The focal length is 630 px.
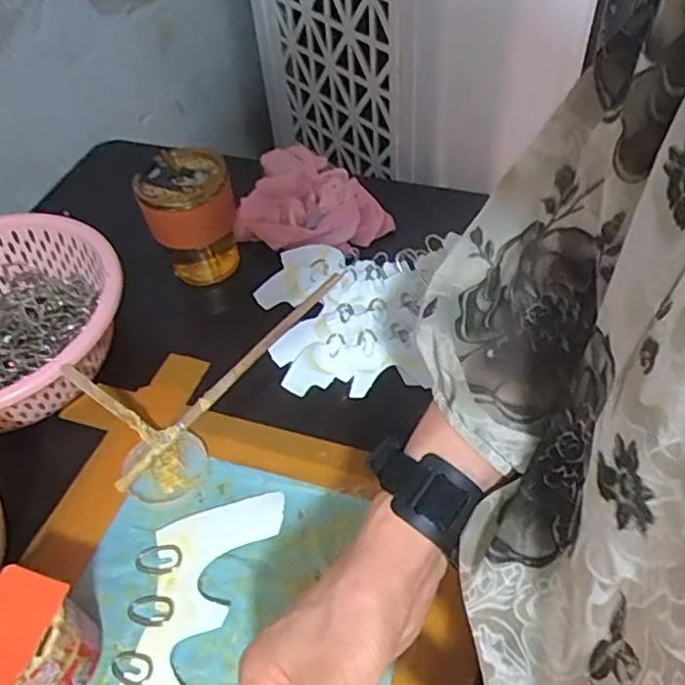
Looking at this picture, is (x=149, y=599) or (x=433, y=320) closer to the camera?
(x=433, y=320)

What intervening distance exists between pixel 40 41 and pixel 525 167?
56.3 centimetres

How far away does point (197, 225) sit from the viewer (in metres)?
0.561

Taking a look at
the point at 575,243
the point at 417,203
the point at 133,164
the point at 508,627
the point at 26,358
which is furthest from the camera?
the point at 133,164

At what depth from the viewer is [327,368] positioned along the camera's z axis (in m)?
0.551

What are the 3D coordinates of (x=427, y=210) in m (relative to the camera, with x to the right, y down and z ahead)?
(0.088, -0.137, 0.657)

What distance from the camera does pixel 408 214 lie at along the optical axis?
2.178ft

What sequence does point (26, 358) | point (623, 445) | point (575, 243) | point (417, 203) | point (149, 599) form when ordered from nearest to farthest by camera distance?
1. point (623, 445)
2. point (575, 243)
3. point (149, 599)
4. point (26, 358)
5. point (417, 203)

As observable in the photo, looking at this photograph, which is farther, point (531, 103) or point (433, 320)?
point (531, 103)

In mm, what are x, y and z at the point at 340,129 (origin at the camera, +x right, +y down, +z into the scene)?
(-4, -310, 924)

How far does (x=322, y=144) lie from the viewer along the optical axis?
3.338 feet

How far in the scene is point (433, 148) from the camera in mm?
789

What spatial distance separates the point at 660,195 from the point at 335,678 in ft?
0.793

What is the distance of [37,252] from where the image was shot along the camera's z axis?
60.1 cm

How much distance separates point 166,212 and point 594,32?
20.24 inches

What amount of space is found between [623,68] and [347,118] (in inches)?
25.00

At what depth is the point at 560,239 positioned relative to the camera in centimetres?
31.9

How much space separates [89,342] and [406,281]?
11.19 inches

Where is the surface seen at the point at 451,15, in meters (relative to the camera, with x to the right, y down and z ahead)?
(0.117, -0.351, 0.680)

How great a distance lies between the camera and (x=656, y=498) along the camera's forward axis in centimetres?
18.7

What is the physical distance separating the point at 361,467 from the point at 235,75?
0.754m

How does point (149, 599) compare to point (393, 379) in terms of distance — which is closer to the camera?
point (149, 599)

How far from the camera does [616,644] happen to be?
204 millimetres
